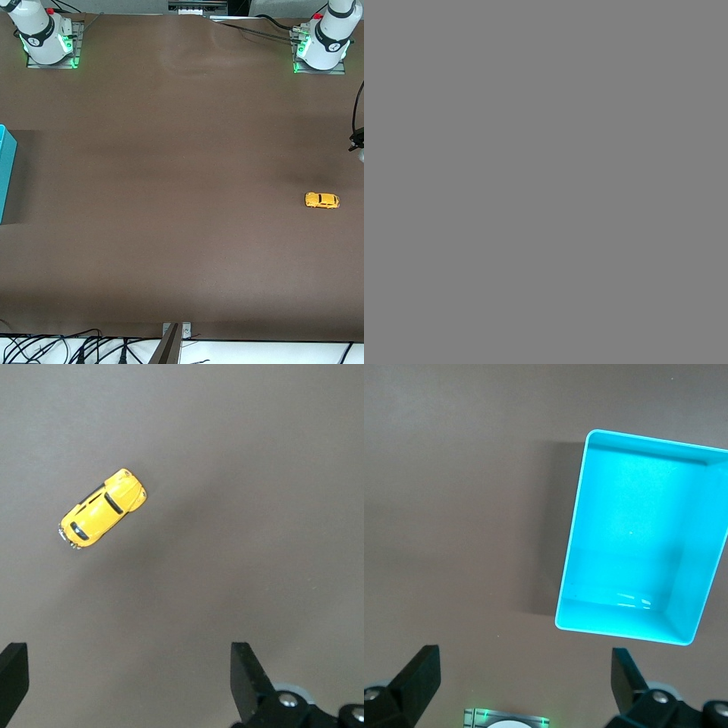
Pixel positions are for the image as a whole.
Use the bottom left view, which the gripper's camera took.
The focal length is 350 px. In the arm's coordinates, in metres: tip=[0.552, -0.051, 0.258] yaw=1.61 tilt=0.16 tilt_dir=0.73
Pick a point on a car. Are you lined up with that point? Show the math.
Car: at (102, 509)
Where the gripper would land: (120, 523)
Gap right in the picture: about -0.019 m
Gap up in the picture: about 0.024 m
Picture right, in the arm's axes = (cos(yaw), sin(yaw)) = (cos(1.61), sin(1.61)) = (-0.039, 0.999)
Picture up, in the arm's axes = (-sin(yaw), cos(yaw)) = (-0.999, -0.039)
Move = gap right * picture right + gap up * picture up = -0.019 * (-0.039, 0.999) + 0.024 * (-0.999, -0.039) = (-0.023, -0.020) m
Target = tip + move = (0.552, -0.051) + (-0.023, -0.020) = (0.529, -0.071) m
Distance to move = sqrt((-0.023)^2 + (-0.020)^2) = 0.030 m
Lined up (within 0.02 m)? 0.030 >= 0.02, so no
